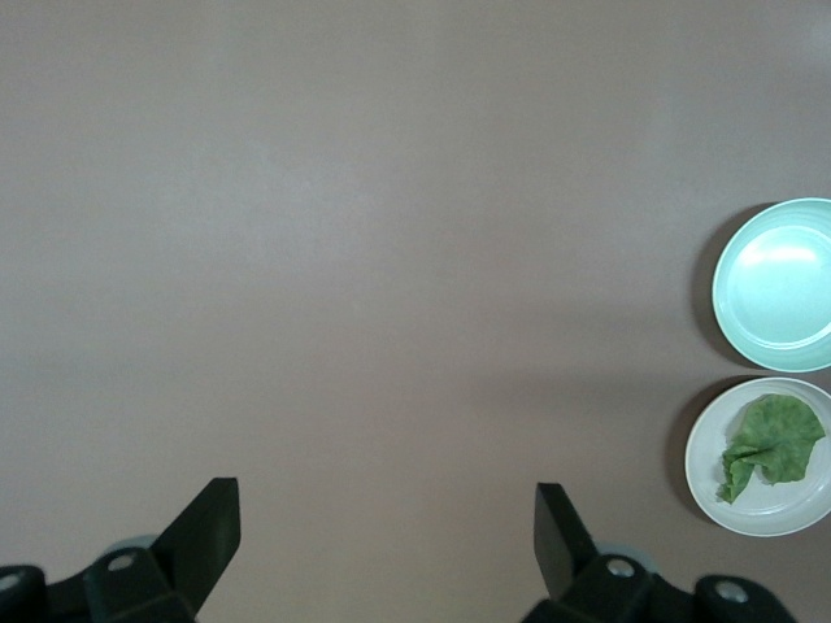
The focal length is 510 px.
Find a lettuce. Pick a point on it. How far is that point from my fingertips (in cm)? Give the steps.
Where the fingertips would meet: at (387, 507), depth ~ 16.4 cm
Lettuce: at (773, 440), depth ~ 60.1 cm
Ahead = object depth - fingertip depth = 60.1 - 16.4 = 43.7 cm
Right of the fingertips ~ 43.7 cm
Down from the fingertips ~ 8.7 cm
Straight-line distance = sqrt(ahead**2 + right**2 + down**2) = sqrt(43.7**2 + 43.7**2 + 8.7**2) = 62.4 cm
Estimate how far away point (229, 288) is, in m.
0.614
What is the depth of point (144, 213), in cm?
60.6
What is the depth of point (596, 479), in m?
0.627
